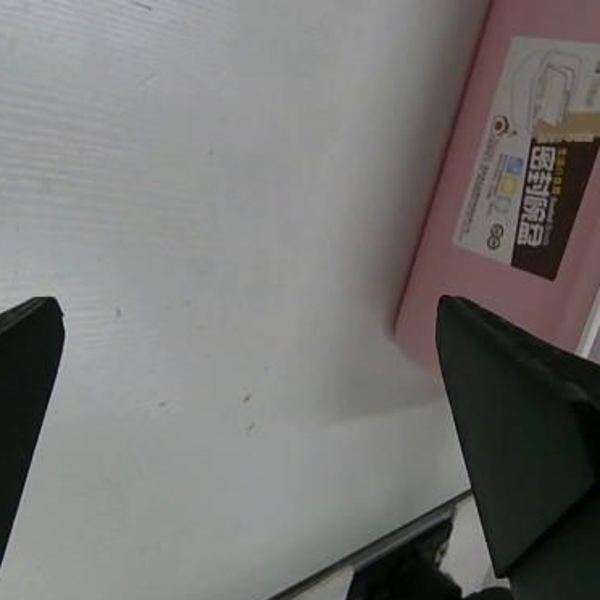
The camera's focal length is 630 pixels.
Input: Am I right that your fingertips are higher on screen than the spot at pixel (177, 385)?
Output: Yes
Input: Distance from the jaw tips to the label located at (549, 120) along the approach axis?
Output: 23.4 cm
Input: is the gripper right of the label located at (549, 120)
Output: No
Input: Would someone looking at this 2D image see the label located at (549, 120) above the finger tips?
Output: Yes
